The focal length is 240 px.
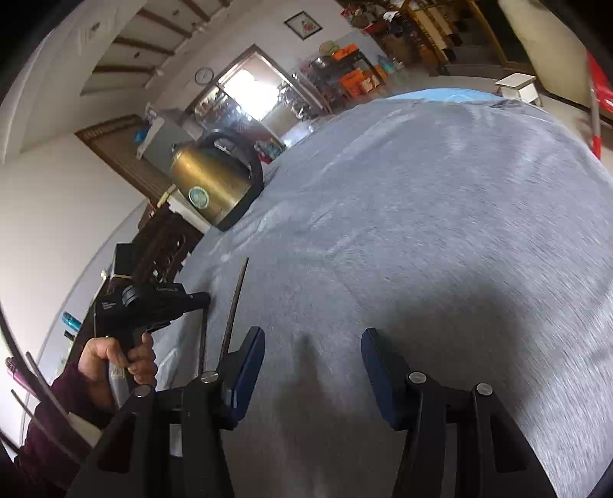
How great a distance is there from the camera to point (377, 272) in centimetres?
15.2

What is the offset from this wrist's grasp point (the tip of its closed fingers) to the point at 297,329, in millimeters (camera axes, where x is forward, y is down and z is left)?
(44, 8, 11)

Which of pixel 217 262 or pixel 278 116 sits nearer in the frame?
pixel 217 262

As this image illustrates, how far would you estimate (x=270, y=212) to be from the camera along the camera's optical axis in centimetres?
34.4

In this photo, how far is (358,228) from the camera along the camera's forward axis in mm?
191

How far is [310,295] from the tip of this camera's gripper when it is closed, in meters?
0.058

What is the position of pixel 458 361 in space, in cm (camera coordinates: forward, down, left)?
(8.7, 4.2, -6.9)

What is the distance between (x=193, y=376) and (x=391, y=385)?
25.5cm

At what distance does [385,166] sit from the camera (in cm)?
21.5

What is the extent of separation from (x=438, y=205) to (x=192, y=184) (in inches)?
17.77

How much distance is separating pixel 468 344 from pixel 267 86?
190.90 inches

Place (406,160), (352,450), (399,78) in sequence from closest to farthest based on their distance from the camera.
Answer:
(352,450)
(406,160)
(399,78)

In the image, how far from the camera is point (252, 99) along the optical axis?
3497mm

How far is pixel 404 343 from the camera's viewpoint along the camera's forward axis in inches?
4.44

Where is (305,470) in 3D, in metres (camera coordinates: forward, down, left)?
(0.099, 0.116, 0.003)

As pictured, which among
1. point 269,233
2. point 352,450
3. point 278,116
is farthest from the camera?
point 278,116

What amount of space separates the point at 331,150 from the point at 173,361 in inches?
16.63

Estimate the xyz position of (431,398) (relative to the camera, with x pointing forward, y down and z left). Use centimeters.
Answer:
(6.3, 4.3, -4.1)

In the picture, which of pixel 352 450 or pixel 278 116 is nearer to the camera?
pixel 352 450

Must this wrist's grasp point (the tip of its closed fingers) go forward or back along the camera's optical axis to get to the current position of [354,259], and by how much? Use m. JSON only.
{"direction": "forward", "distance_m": 0.045}

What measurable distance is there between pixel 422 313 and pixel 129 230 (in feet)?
7.660

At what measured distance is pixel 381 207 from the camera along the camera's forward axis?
186 millimetres

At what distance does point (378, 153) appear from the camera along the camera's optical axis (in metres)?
0.241

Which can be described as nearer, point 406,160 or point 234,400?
point 234,400

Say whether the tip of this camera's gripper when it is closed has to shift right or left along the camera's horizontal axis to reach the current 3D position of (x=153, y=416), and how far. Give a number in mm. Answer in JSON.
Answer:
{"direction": "left", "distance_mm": 54}

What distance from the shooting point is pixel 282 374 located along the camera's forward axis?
15.6cm

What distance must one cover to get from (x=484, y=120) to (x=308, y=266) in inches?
8.90
